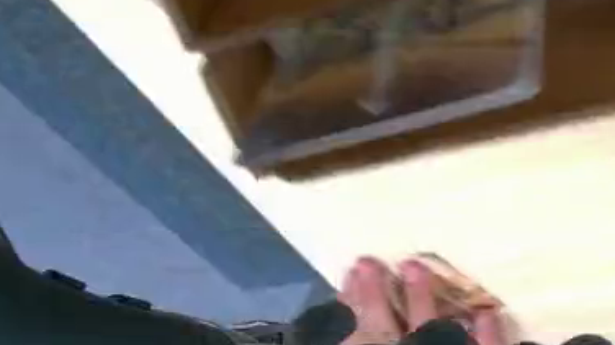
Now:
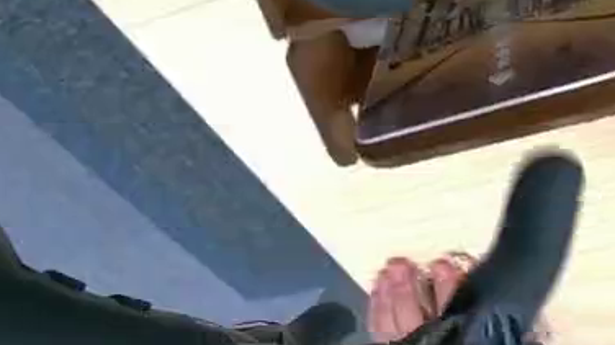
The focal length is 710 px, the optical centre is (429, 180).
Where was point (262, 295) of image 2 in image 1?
[256, 285]
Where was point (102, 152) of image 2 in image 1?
[97, 140]
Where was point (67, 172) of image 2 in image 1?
[63, 159]
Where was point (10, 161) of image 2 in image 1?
[6, 147]
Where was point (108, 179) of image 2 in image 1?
[103, 167]
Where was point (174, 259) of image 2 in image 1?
[169, 247]
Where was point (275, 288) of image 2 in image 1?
[269, 279]
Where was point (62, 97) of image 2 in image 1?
[58, 84]
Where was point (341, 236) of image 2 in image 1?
[308, 235]
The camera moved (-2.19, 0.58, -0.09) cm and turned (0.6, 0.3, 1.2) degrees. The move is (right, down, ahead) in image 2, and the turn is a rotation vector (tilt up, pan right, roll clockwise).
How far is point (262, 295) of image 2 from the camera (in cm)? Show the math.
Same point in image 1: (256, 285)
Lens distortion: small
With the camera's turn undone = (256, 285) rotated by (-0.6, -0.3, -1.2) degrees = (254, 296)
Disparity in x = 254 - 262 = -8 px, too small to triangulate
Depth by eye ≈ 216.7 cm
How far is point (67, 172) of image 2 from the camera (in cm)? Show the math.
Same point in image 1: (63, 159)
Lens distortion: small
With the camera's turn undone = (63, 159) rotated by (-0.6, -0.3, -1.2) degrees = (58, 174)
Disparity in x = 58 - 67 = -9 px, too small to triangulate
Depth by eye ≈ 170.5 cm
